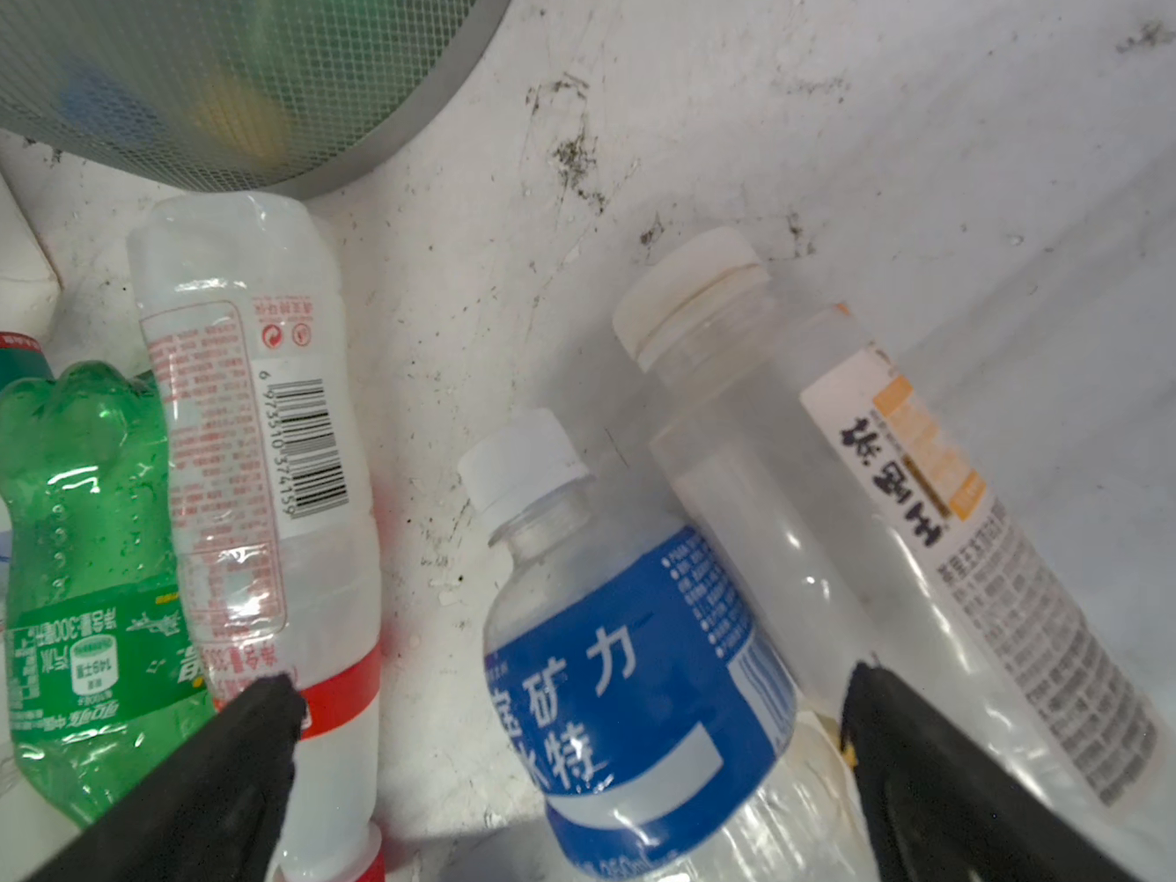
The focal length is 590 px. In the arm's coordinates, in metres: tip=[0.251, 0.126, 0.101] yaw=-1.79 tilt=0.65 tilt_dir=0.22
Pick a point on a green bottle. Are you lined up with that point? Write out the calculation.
Green bottle: at (109, 698)
Where the gripper would land if lowered vertically: (609, 654)
Error right in the picture: about -0.146 m
Error up in the picture: about -0.027 m
Picture right, in the arm's axes = (cos(yaw), sin(yaw)) = (cos(-1.79), sin(-1.79)) = (-0.217, -0.976)
Picture up, in the arm's axes = (-sin(yaw), cos(yaw)) = (0.976, -0.217)
Move = error right * picture right + error up * picture up = -0.146 * (-0.217, -0.976) + (-0.027) * (0.976, -0.217) = (0.005, 0.148) m
Goal = tip + move = (0.251, 0.126) + (0.005, 0.148) = (0.256, 0.274) m
Distance to move = sqrt(0.005^2 + 0.148^2) = 0.148 m
Lined up (within 0.02 m)? 0.148 >= 0.02, so no
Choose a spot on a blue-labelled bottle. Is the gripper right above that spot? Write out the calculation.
Blue-labelled bottle: at (701, 808)
Where the gripper would land if lowered vertically: (609, 654)
Error right in the picture: about 0.017 m
Error up in the picture: about -0.025 m
Picture right, in the arm's axes = (cos(yaw), sin(yaw)) = (cos(-1.79), sin(-1.79)) = (-0.217, -0.976)
Picture up, in the arm's axes = (-sin(yaw), cos(yaw)) = (0.976, -0.217)
Move = error right * picture right + error up * picture up = 0.017 * (-0.217, -0.976) + (-0.025) * (0.976, -0.217) = (-0.028, -0.011) m
Goal = tip + move = (0.251, 0.126) + (-0.028, -0.011) = (0.223, 0.115) m
Distance to move = sqrt((-0.028)^2 + (-0.011)^2) = 0.030 m
Lined up (within 0.02 m)? 0.030 >= 0.02, so no
